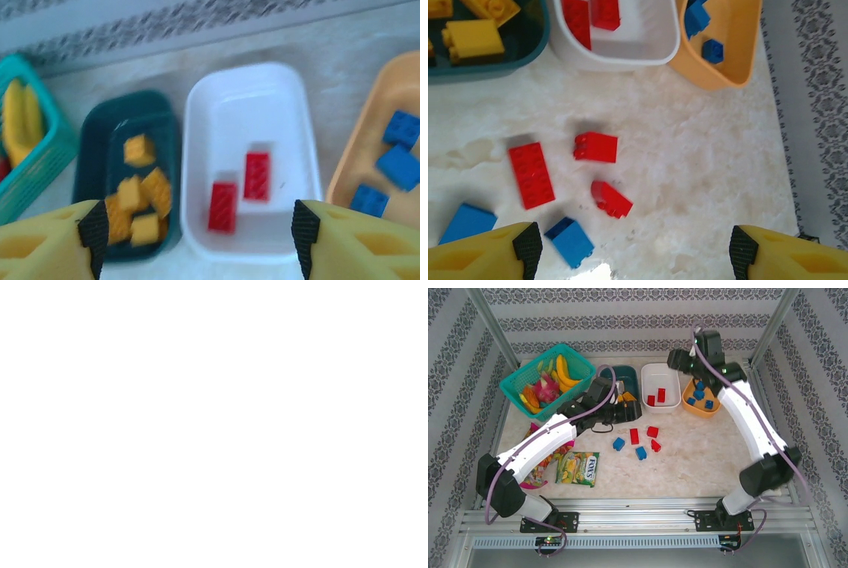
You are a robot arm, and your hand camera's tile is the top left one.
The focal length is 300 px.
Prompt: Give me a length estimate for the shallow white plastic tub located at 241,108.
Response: around 9.8 in

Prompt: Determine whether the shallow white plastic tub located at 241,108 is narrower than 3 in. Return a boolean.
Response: false

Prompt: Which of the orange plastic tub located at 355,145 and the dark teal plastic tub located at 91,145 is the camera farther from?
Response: the dark teal plastic tub

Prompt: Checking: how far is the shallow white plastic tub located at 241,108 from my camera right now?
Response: around 18.1 in

